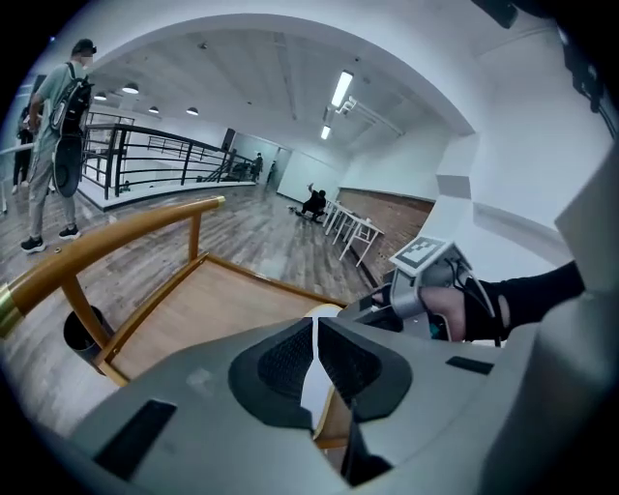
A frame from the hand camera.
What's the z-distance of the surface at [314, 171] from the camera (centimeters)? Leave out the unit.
482.5
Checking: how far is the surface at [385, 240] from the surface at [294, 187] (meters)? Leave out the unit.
3.912
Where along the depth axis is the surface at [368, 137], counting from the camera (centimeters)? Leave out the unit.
349.8
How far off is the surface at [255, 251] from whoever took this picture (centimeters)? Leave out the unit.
163.8
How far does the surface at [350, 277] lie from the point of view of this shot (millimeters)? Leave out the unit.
2043
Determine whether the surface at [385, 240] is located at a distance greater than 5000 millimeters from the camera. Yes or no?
no
